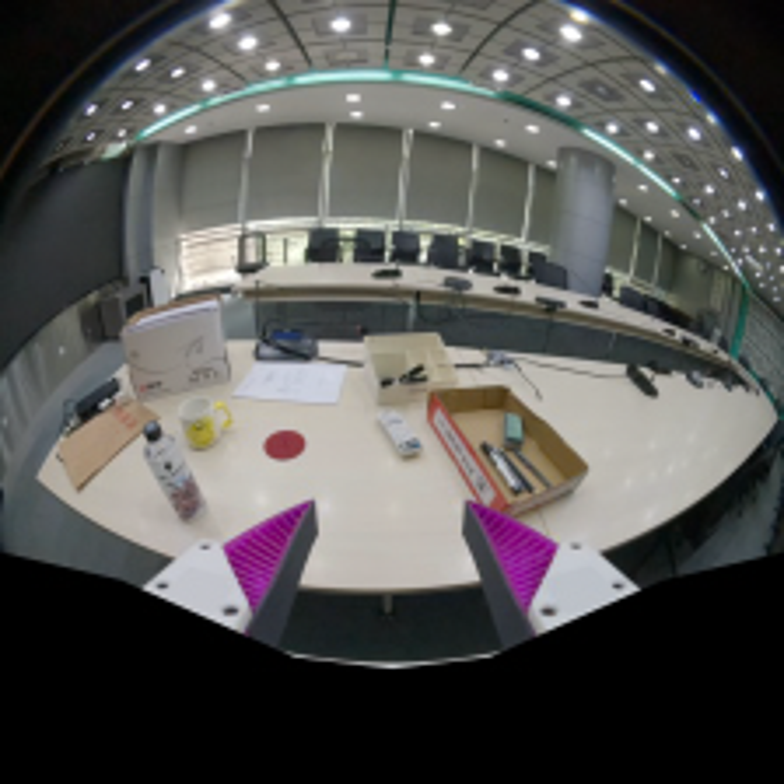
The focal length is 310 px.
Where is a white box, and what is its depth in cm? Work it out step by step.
Location: (386, 355)
Opposite edges: (370, 372), (446, 357)
Size in the image = √((446 - 370)² + (372 - 357)²) = 77 px
Real size ≈ 21.4 cm
Distance from the camera = focal length × real size / size in the image = 310 × 21.4 / 77 = 86.2 cm
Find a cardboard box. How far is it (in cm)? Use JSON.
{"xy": [460, 442], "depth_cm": 58.5}
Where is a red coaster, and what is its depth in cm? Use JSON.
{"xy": [285, 446], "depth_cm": 60.7}
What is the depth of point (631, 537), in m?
0.42
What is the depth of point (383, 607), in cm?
96.5
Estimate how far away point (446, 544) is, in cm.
44.5
